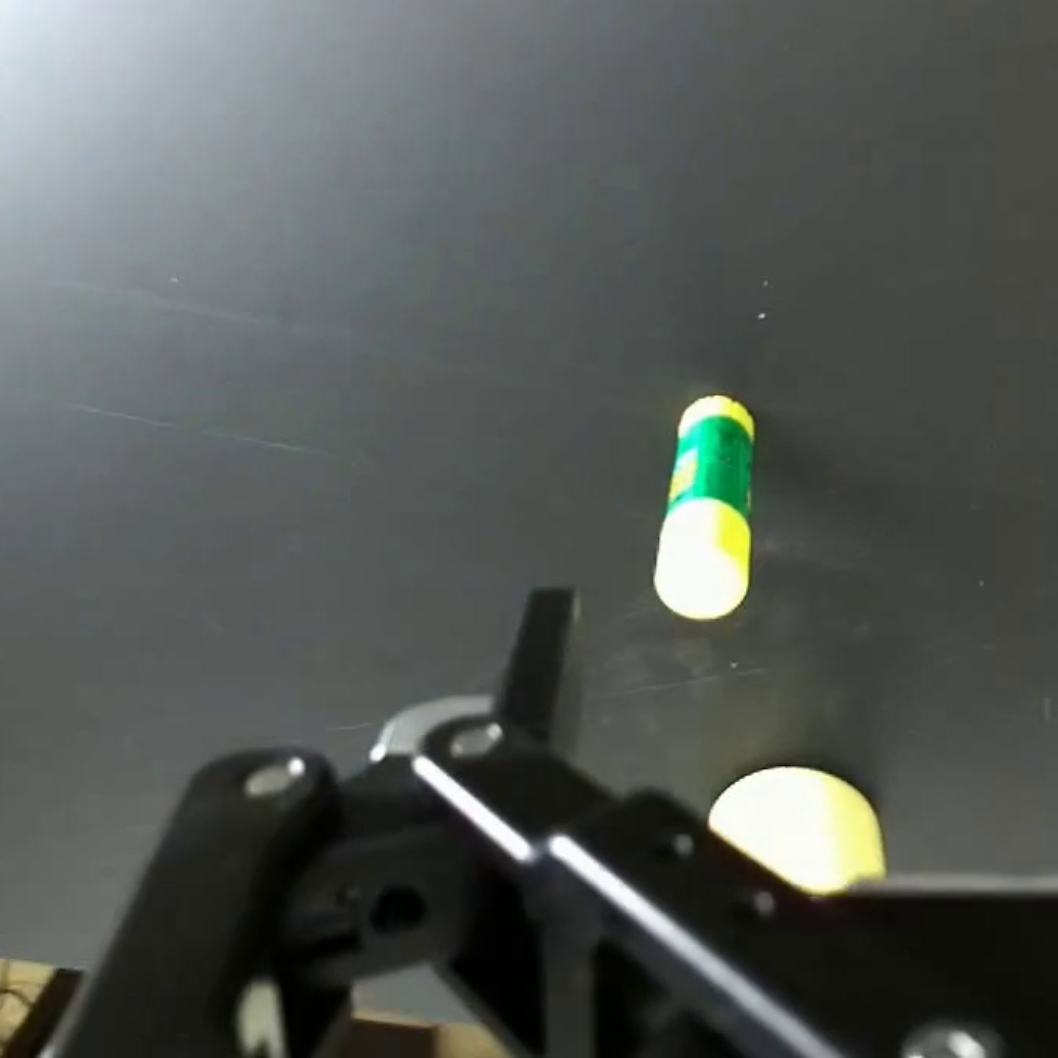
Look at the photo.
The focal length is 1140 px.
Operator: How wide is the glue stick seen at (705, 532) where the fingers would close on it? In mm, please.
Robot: 28 millimetres
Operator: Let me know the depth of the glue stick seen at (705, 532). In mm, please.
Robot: 382 millimetres
